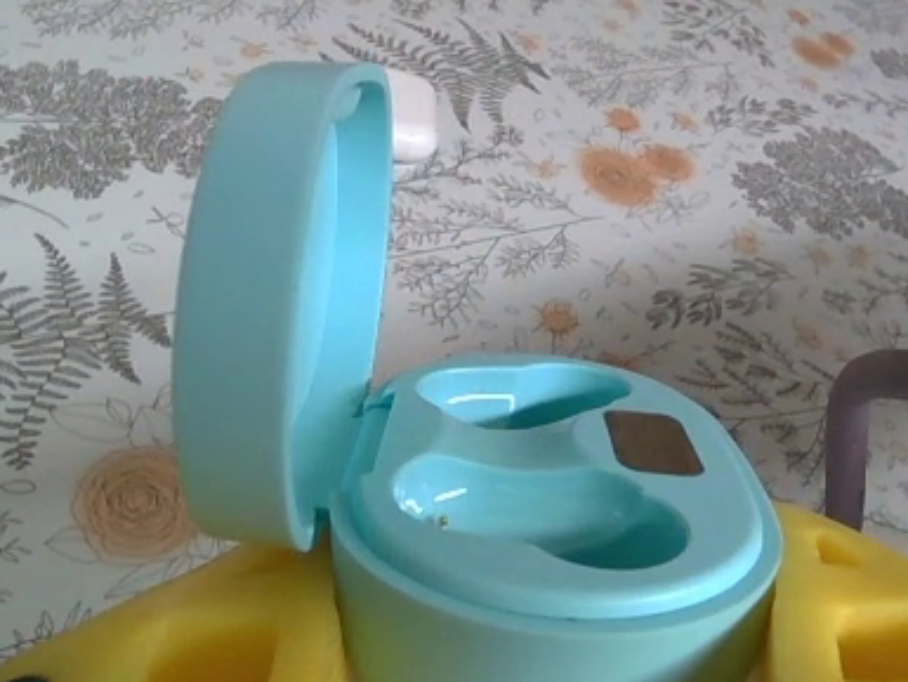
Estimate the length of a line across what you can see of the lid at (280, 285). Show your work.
Real size ≈ 3.6 cm
Endpoints: (255, 539), (303, 65)
Apparent size = √((303 - 255)² + (539 - 65)²) = 476 px
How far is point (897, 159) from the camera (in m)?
0.62
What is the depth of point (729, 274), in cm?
46.8
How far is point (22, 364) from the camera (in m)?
0.31
